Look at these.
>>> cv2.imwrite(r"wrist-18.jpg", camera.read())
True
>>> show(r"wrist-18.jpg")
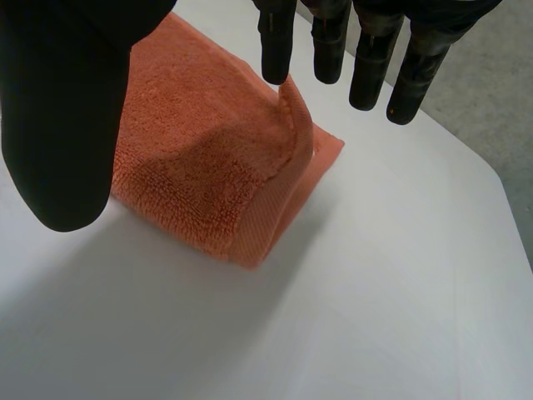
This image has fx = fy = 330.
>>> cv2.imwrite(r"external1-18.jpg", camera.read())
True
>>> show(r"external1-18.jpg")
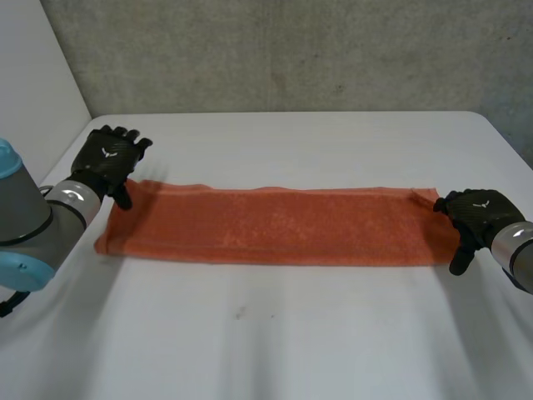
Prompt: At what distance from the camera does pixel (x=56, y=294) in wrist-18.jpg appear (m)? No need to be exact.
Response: 0.14 metres.

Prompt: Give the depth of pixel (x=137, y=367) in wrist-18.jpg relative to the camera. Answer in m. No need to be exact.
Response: 0.14 metres.

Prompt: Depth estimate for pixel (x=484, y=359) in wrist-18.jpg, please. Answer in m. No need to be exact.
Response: 0.27 metres.

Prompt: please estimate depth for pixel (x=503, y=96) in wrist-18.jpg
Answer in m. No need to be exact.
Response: 0.55 metres.

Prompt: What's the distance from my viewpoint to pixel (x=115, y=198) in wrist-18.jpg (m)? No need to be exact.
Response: 0.18 metres.

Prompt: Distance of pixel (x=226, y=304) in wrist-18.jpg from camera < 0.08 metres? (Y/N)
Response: N.

